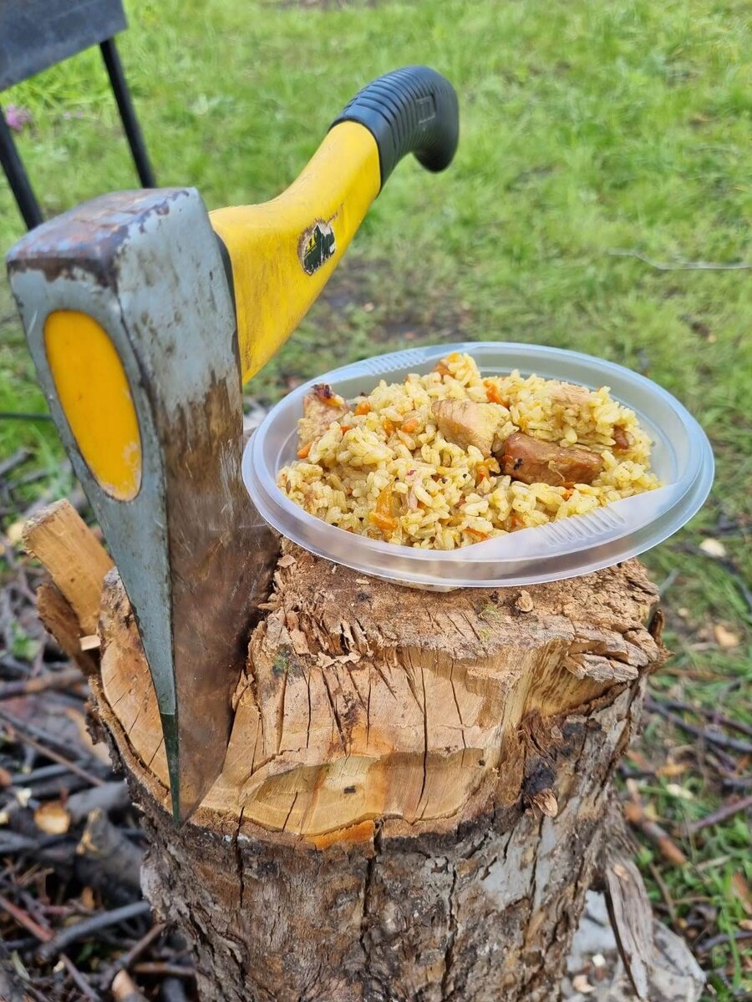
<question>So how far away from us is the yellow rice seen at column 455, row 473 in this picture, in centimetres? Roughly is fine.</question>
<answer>52 cm</answer>
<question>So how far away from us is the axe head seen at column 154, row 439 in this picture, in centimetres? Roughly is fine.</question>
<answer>39 cm</answer>
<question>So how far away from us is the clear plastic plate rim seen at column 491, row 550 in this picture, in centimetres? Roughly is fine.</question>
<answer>48 cm</answer>
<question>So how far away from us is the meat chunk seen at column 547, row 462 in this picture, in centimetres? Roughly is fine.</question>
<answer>53 cm</answer>
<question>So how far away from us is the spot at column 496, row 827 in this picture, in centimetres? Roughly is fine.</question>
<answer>48 cm</answer>
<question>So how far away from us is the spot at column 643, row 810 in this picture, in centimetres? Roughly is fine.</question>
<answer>73 cm</answer>
